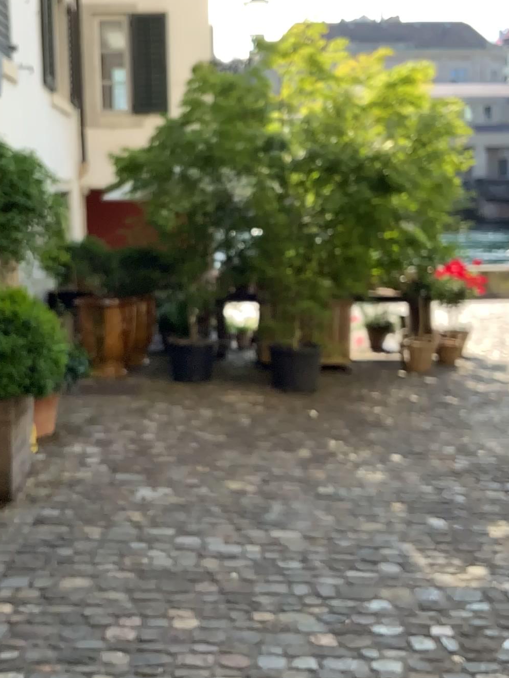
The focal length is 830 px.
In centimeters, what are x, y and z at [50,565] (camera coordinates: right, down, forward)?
(-85, 94, 349)

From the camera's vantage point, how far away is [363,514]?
4.31 metres

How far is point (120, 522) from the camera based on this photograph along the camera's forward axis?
4.04 meters

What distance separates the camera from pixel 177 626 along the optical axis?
302 cm

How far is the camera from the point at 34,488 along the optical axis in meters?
4.53

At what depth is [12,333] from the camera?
426 cm

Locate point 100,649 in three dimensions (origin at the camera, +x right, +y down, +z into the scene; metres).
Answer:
(-0.52, 1.04, 2.82)

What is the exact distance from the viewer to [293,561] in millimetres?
3678

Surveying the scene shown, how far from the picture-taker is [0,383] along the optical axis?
4.19 m

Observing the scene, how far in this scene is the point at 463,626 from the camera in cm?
314

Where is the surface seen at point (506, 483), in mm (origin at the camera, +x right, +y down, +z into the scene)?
(1444, 832, 4938)

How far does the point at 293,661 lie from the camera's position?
2.83 meters
